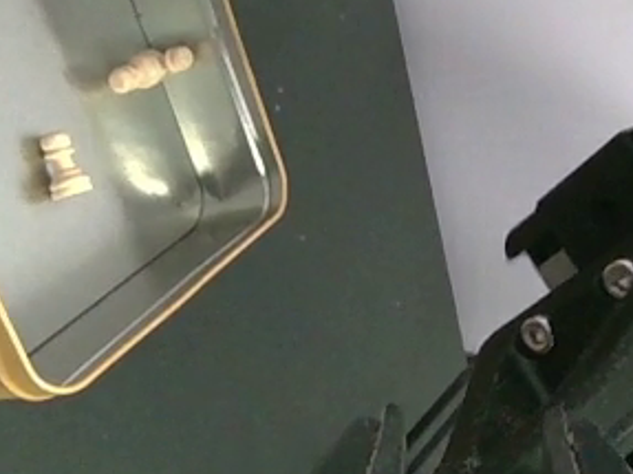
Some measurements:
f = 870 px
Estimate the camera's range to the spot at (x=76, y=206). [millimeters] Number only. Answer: 396
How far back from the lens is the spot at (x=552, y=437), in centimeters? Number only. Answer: 8.3
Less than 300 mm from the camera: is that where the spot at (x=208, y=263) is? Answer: no
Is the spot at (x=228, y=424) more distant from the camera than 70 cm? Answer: no
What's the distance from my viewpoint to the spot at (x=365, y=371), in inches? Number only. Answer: 23.9
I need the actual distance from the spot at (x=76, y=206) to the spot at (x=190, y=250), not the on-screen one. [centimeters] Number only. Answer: 5.9
